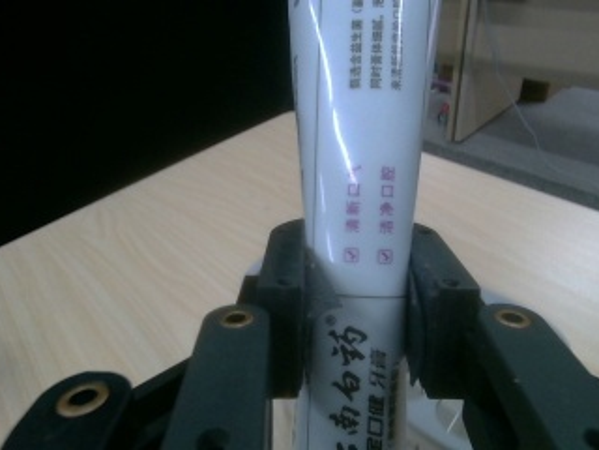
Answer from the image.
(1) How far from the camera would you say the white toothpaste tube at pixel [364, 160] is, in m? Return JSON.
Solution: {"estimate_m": 0.071}
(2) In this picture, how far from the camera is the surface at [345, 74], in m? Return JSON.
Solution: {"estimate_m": 0.069}
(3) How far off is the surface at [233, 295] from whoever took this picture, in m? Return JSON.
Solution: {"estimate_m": 0.368}
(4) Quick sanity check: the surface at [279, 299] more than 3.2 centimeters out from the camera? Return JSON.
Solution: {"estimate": true}
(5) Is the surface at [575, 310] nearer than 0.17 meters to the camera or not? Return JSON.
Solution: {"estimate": false}
